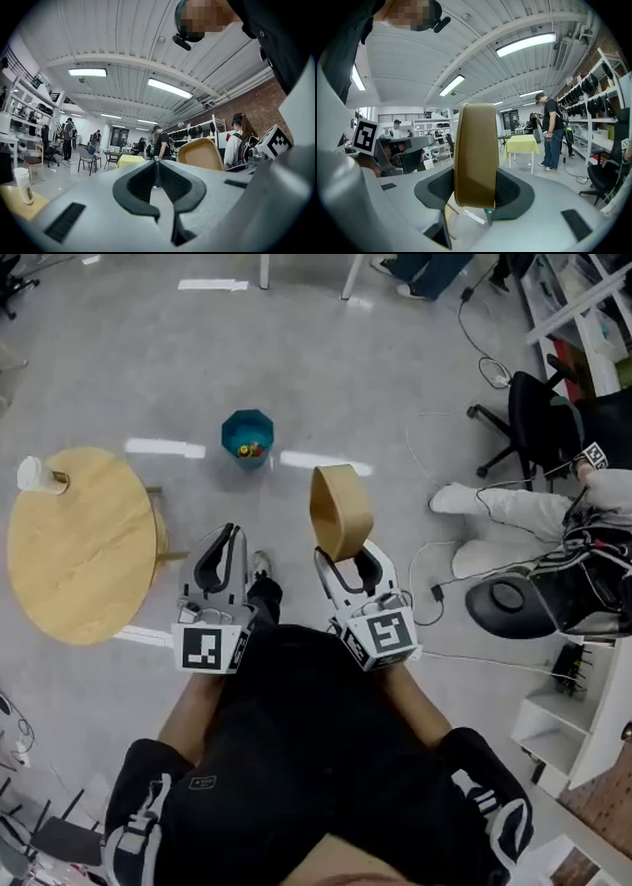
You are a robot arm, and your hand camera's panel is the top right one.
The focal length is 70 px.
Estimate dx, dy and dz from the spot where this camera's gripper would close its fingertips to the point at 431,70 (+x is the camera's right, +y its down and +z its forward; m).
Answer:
(-1.176, -1.596, 1.459)

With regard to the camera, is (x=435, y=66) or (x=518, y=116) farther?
(x=518, y=116)

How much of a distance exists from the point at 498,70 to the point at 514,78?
0.82 metres

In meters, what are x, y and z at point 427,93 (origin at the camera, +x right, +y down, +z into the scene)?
(-1.890, -1.369, 2.557)

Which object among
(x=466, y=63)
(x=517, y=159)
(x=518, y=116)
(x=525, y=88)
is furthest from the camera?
(x=518, y=116)

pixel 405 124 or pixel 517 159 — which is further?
pixel 405 124

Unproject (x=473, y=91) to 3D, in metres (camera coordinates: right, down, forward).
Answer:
(-0.053, -1.685, 3.288)

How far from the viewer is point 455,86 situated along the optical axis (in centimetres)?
263.8

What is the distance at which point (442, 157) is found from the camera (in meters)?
2.21

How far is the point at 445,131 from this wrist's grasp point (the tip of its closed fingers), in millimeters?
4743

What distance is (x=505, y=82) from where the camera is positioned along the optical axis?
256.4 centimetres

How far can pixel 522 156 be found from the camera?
2.21 metres

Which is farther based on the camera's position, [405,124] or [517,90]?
[405,124]

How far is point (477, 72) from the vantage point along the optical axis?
6.570 feet

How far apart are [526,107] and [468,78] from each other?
4.68m

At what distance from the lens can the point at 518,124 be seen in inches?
200.51

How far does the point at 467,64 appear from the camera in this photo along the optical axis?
1632 millimetres

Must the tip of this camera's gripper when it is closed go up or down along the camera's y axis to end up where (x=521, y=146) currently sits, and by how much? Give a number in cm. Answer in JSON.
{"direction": "down", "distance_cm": 32.5}

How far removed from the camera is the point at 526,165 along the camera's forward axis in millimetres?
1675

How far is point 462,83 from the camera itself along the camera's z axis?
249.5 centimetres

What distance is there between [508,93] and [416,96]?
4.67 m

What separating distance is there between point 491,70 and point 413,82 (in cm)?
246.9

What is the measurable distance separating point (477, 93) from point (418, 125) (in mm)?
7069

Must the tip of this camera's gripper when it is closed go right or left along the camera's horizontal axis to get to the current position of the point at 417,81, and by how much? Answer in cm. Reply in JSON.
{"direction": "left", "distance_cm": 177.7}

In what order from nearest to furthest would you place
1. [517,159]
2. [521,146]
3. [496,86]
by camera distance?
[521,146], [517,159], [496,86]

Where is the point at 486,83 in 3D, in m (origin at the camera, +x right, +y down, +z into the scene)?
(0.452, -1.773, 2.740)

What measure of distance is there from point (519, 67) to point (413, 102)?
4435 mm
